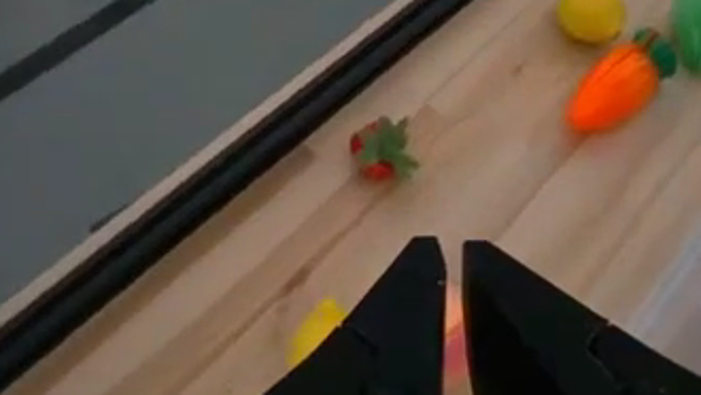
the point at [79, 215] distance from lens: 1.3 m.
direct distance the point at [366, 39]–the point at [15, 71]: 1.3 m.
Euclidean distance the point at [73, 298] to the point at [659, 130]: 0.4 m.
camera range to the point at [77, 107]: 1.5 m.
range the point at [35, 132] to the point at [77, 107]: 0.1 m.
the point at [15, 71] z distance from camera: 1.5 m.
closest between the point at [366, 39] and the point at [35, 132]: The point at [366, 39].
